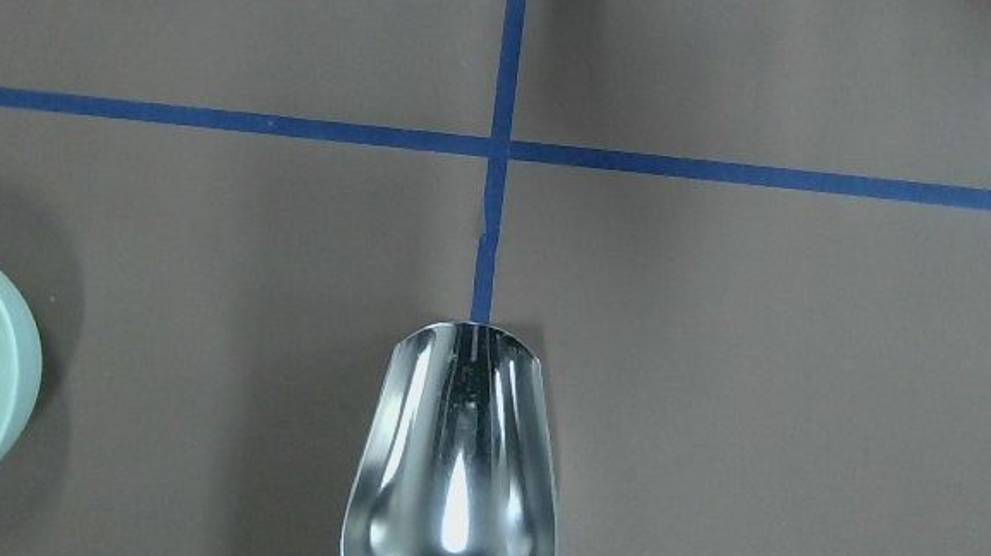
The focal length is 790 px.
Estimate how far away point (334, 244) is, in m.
0.404
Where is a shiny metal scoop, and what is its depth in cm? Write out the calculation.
Location: (449, 546)
Endpoints: (352, 489), (553, 489)
Size in pixels = 553 - 352 = 201 px
True size ~ 9.5 cm
Depth = focal length * true size / size in pixels = 790 * 9.5 / 201 = 37.3 cm
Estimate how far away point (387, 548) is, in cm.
36.7
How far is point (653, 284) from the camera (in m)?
0.399
